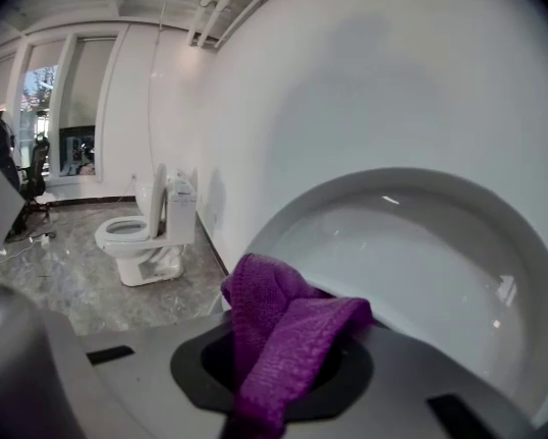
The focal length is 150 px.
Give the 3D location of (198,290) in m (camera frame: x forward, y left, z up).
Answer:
(1.049, 0.589, -0.544)

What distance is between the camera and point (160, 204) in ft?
2.62

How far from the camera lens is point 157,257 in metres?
0.99

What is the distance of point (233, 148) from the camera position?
1.06 metres

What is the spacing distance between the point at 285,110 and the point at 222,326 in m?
0.79

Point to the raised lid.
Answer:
(424, 255)

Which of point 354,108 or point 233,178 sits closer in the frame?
point 354,108

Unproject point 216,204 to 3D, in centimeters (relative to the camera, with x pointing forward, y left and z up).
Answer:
(137.3, 52.8, 14.4)

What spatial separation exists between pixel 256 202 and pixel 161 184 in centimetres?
56.9

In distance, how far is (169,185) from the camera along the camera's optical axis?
2.790 feet

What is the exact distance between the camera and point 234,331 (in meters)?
0.07

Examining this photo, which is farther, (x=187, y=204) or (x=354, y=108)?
(x=187, y=204)

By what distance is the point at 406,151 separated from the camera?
293mm

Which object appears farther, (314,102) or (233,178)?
(233,178)

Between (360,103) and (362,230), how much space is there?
1.523 feet

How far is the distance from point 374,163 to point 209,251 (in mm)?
1594

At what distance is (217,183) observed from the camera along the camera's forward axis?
4.398 ft

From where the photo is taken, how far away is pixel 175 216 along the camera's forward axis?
33.45 inches
